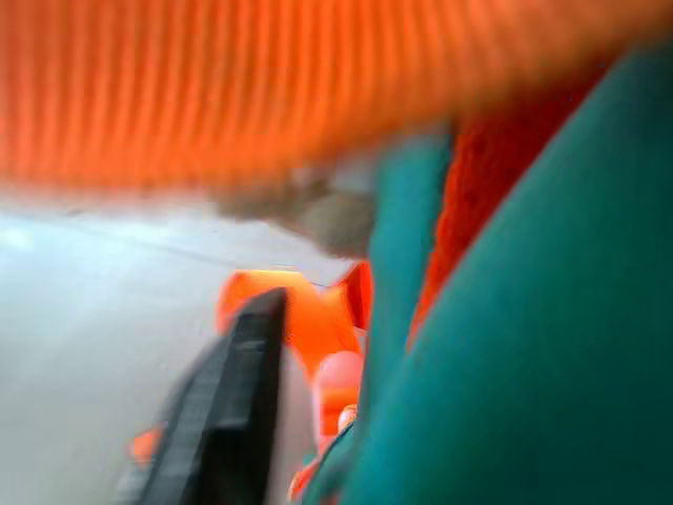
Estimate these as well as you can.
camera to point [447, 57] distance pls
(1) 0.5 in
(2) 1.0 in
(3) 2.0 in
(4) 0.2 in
(3)
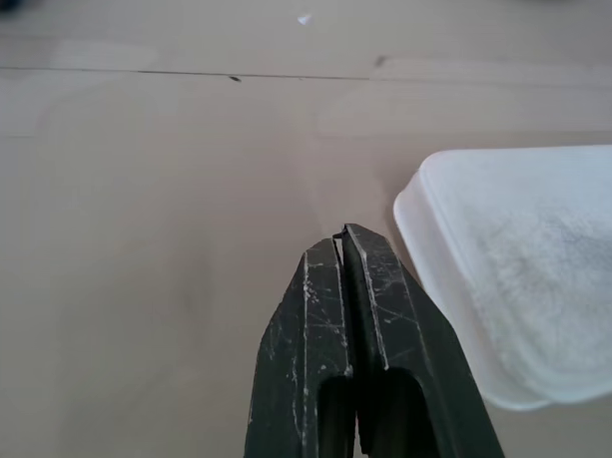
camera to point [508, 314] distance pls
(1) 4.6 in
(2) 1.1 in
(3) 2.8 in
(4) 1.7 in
(1)
